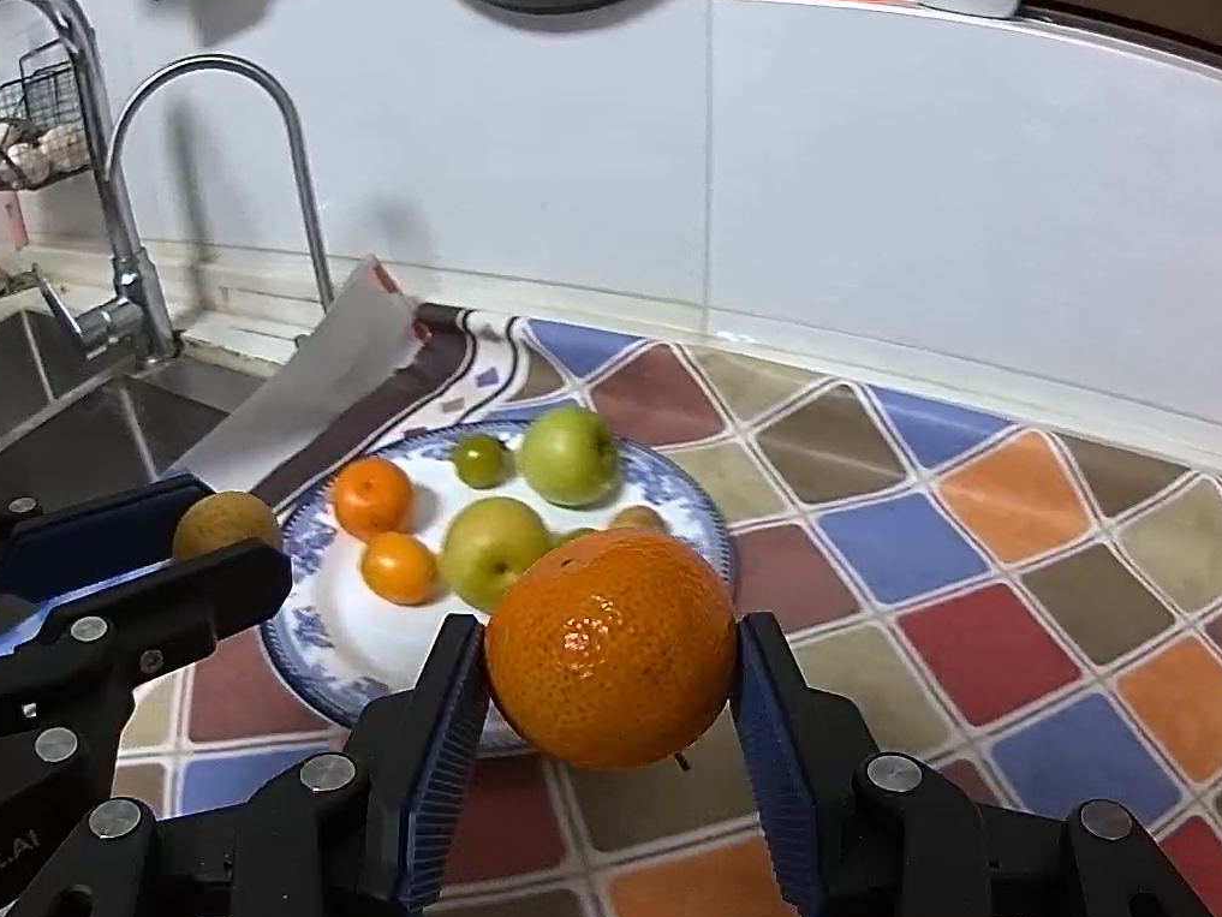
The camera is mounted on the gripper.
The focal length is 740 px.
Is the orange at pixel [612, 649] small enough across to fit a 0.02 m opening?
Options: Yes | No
No

